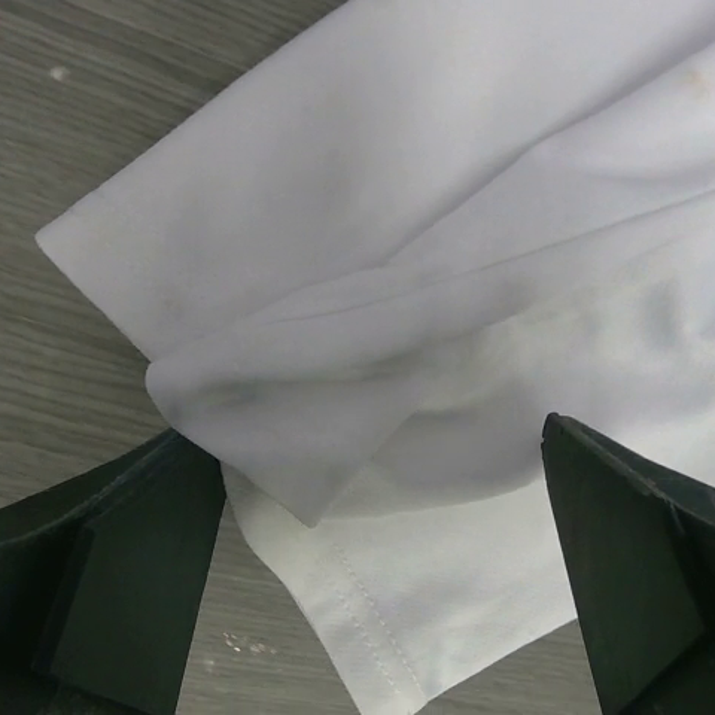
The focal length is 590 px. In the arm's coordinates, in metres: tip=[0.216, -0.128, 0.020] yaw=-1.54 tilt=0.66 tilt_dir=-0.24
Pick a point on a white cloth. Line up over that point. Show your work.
White cloth: pixel (459, 222)
Spot straight below the gripper: (385, 431)
Gap right in the image ≈ 0.019 m
Gap up in the image ≈ 0.052 m
Image right, in the arm's axes = (cos(yaw), sin(yaw)) = (cos(-1.54), sin(-1.54)) = (0.031, -1.000)
Image up, in the arm's axes = (-sin(yaw), cos(yaw)) = (1.000, 0.031)
Move = gap right · image right + gap up · image up = 0.019 · (0.031, -1.000) + 0.052 · (1.000, 0.031) = (0.053, -0.017) m
Goal = tip + move = (0.216, -0.128) + (0.053, -0.017) = (0.269, -0.145) m
Length of the move = √(0.053² + (-0.017)²) = 0.056 m
Lined up before the move (within 0.02 m)? 0.056 ≥ 0.02, so no
